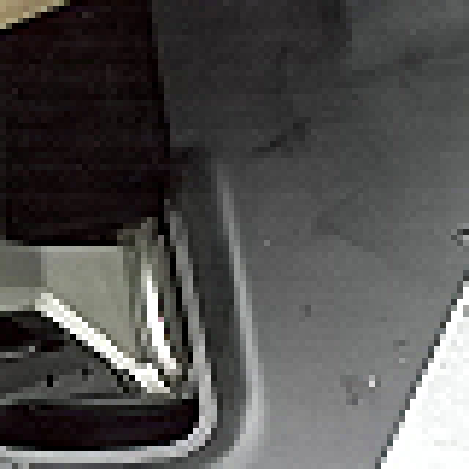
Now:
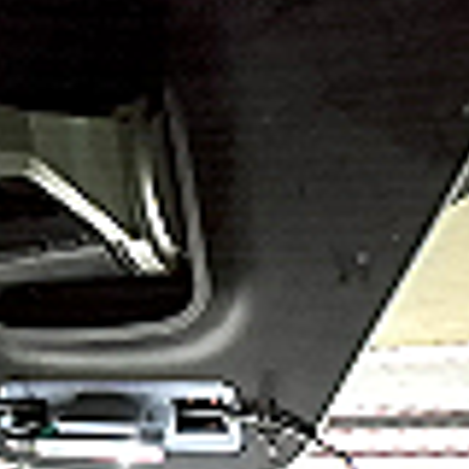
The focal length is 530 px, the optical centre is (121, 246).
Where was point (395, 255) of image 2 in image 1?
[404, 378]
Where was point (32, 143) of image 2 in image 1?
[41, 276]
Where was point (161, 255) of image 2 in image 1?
[166, 378]
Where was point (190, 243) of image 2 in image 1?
[196, 366]
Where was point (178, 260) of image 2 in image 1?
[184, 383]
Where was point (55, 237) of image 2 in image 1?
[62, 370]
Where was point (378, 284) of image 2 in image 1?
[389, 407]
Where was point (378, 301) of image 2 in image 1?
[390, 425]
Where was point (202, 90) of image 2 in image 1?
[203, 213]
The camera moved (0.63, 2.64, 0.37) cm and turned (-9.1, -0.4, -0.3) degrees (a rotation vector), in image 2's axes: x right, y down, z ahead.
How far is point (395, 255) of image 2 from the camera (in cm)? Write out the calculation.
Same point in image 1: (404, 378)
Lens distortion: small
With the camera's turn undone = (404, 378) rotated by (9.1, 0.4, 0.3) degrees = (401, 293)
Parallax in y = 293 - 255 = 38 px
Pixels from centre = 293 - 246 = 47 px
Depth = (focal length * move down - pixels from centre * move ahead) / parallax = (530 * 2.64 - 47 * 0.37) / 38 = (1399.2 - 17.39) / 38 = 1381.81 / 38 = 36.4 cm
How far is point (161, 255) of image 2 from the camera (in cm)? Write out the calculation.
Same point in image 1: (166, 378)
Lens distortion: small
With the camera's turn undone = (166, 378) rotated by (9.1, 0.4, 0.3) degrees = (168, 292)
Parallax in y = 292 - 255 = 37 px
Pixels from centre = 292 - 246 = 46 px
Depth = (focal length * move down - pixels from centre * move ahead) / parallax = (530 * 2.64 - 46 * 0.37) / 37 = (1399.2 - 17.02) / 37 = 1382.18 / 37 = 37.4 cm
